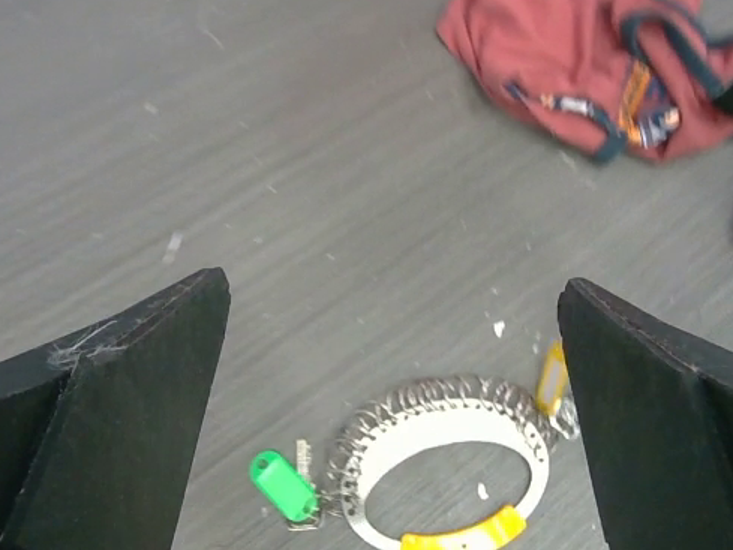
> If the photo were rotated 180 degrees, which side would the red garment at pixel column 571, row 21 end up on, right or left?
left
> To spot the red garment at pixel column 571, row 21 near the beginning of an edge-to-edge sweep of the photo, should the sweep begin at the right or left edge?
right
